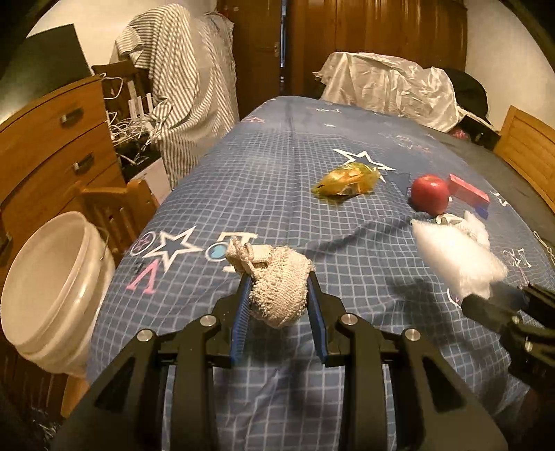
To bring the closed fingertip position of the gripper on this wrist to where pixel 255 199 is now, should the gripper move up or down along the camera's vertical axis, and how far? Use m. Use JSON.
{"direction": "up", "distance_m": 0.077}

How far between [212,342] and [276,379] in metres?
0.088

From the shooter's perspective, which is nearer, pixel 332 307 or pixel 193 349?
pixel 193 349

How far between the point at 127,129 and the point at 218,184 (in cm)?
93.0

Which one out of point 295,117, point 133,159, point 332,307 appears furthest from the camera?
point 133,159

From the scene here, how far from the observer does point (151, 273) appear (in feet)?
0.598

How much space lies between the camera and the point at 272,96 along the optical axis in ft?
6.740

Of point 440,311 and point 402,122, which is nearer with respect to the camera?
point 440,311

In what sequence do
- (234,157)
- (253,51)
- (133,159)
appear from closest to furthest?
1. (234,157)
2. (133,159)
3. (253,51)

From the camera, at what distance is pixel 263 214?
27.0cm

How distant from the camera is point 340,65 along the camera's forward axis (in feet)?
3.583

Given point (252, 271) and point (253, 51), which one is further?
point (253, 51)

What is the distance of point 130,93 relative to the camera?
0.861 meters

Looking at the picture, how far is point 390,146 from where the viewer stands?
1.834ft

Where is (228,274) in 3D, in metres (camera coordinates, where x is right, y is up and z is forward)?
(-0.047, -0.041, 0.189)

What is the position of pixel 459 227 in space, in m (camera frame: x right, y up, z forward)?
(0.268, 0.005, 0.233)

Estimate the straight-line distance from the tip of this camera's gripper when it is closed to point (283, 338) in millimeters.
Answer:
52

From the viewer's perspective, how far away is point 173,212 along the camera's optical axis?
26.6cm

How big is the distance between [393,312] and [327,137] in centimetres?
48.6

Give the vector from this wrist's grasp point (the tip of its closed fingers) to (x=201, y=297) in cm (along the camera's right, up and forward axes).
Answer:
(-6.7, -2.3, 3.7)

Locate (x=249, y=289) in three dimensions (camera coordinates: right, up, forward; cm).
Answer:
(-1.5, -3.1, 10.6)

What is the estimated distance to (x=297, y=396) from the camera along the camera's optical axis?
0.382 ft

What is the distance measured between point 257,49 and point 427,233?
2.521m

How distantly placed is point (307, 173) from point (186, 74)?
1.141m

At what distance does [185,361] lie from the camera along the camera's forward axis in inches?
2.16

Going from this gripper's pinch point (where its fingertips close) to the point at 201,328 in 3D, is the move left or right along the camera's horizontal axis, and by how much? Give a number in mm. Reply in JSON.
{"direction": "left", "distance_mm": 30}

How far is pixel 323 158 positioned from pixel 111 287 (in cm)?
42.4
